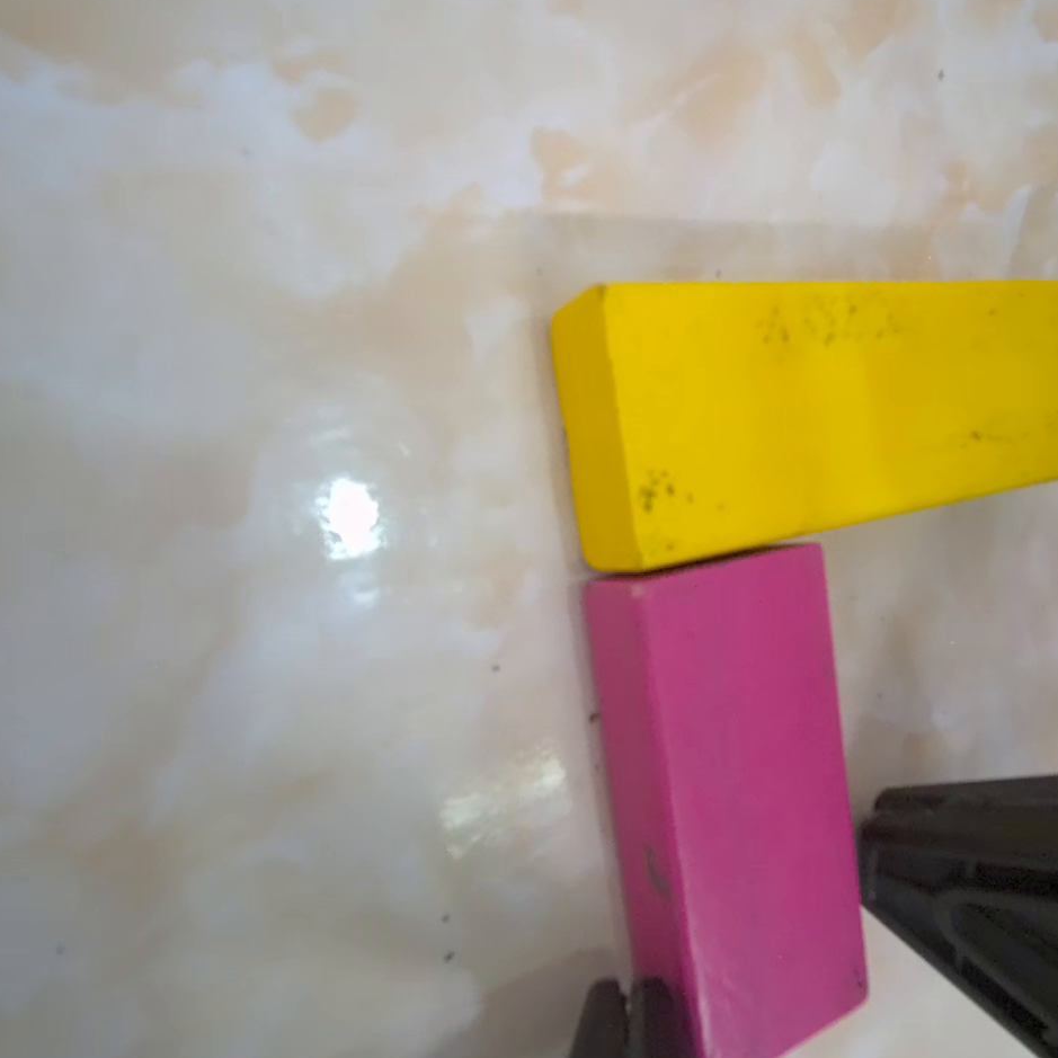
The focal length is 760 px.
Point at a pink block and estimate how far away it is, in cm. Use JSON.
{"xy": [726, 803], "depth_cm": 9.0}
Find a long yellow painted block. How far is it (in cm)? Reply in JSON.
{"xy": [824, 417], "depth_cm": 9.5}
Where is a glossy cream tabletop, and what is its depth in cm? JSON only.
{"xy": [30, 525], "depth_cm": 6.9}
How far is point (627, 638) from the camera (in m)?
0.088
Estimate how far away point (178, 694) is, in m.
0.075
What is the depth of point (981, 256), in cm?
13.2
